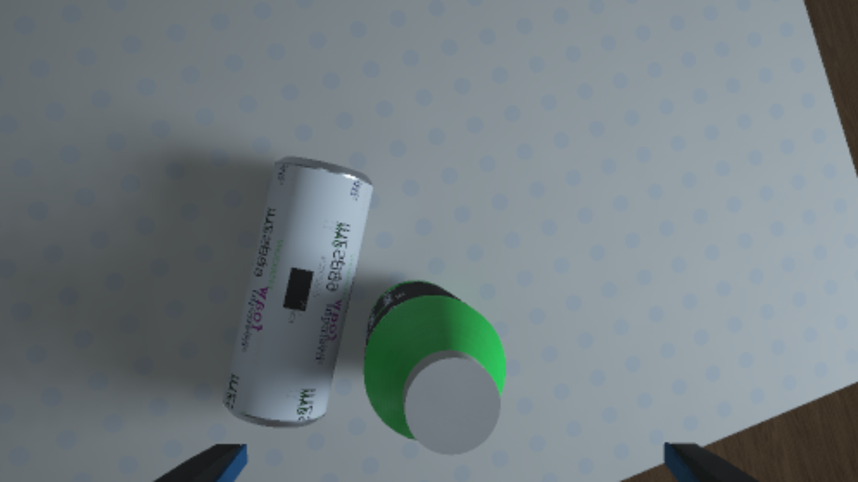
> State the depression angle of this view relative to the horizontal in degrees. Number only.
85
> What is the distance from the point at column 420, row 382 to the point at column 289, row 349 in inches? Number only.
5.0
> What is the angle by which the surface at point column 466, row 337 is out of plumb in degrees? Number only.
25
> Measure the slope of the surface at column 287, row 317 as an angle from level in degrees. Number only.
1
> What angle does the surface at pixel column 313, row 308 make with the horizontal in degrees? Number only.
24
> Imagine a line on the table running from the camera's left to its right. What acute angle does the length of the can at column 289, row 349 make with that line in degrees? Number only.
78
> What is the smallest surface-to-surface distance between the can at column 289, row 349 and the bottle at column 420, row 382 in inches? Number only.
0.5
